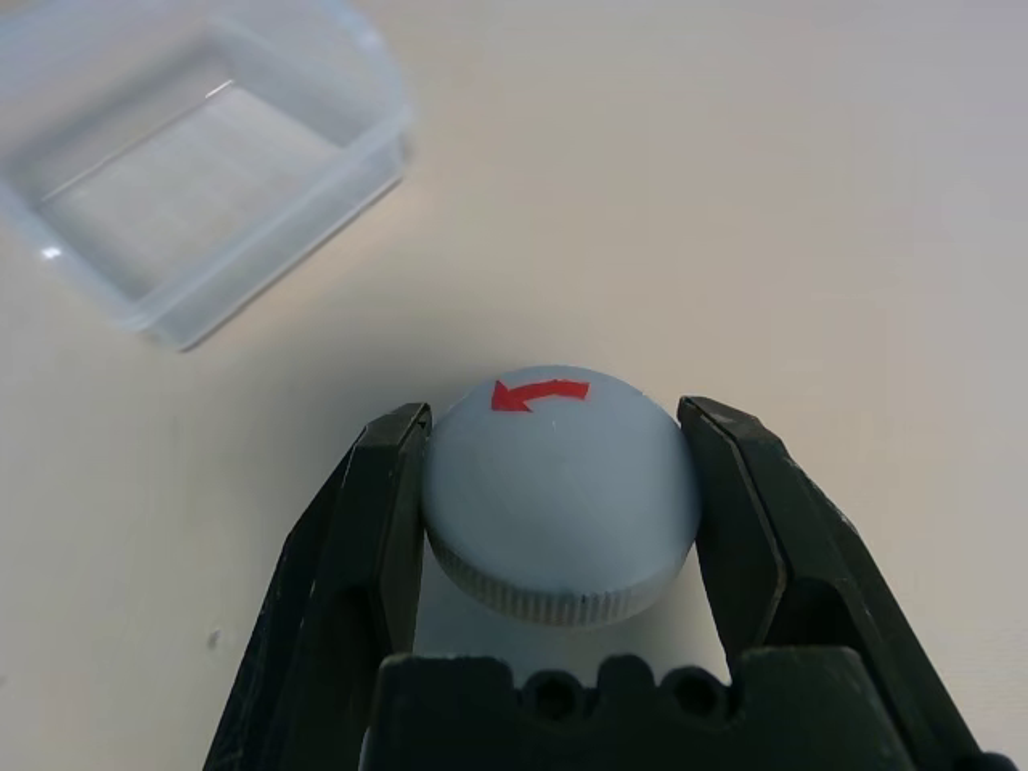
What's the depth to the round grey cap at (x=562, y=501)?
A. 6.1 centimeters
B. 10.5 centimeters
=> B
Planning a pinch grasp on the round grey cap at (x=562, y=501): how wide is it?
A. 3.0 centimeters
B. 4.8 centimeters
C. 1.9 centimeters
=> B
